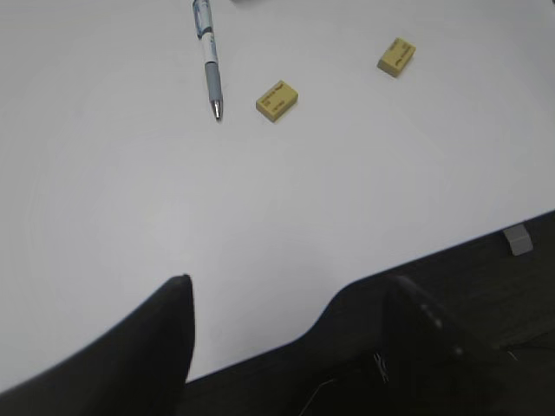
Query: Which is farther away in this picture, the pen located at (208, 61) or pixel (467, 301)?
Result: pixel (467, 301)
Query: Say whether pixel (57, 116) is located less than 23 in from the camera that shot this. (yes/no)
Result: yes
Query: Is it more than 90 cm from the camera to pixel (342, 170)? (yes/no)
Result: no
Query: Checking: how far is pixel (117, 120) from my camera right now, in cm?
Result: 35.8 cm
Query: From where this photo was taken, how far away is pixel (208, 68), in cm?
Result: 37.3 cm
